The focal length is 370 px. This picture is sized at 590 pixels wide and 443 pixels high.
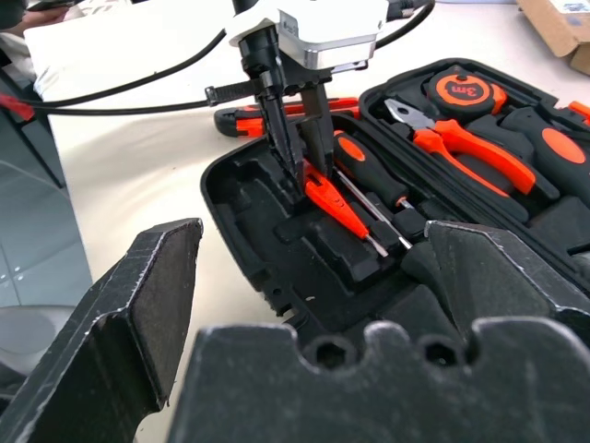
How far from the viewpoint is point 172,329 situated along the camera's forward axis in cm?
7.4

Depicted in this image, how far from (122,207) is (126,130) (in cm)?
9.9

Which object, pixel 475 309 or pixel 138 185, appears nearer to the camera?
pixel 475 309

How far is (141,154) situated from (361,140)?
0.628ft

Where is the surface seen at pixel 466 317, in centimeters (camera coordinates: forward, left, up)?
(8.1, -3.9, -2.2)

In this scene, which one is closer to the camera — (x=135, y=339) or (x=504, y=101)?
(x=135, y=339)

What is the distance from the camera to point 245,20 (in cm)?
19.6

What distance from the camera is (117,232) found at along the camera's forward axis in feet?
0.884

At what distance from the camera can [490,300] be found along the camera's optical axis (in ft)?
0.236

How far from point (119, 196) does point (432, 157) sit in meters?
0.245

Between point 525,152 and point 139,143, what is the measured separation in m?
0.318

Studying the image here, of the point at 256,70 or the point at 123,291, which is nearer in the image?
the point at 123,291

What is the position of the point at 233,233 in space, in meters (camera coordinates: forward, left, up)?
(0.236, 0.037, -0.009)

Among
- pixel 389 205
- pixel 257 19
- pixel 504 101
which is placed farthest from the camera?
pixel 504 101

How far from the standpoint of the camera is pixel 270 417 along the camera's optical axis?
0.042 meters

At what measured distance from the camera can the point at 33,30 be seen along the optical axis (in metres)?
0.502

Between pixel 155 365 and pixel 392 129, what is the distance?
10.07 inches

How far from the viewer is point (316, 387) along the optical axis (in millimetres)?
45

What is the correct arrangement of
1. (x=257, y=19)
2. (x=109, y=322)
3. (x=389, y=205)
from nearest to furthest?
1. (x=109, y=322)
2. (x=257, y=19)
3. (x=389, y=205)

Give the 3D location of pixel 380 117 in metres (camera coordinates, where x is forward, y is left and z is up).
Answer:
(0.311, -0.076, 0.086)

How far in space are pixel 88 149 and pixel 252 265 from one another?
0.221 m

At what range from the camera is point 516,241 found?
7.2 centimetres

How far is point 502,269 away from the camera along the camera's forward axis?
6.8 cm
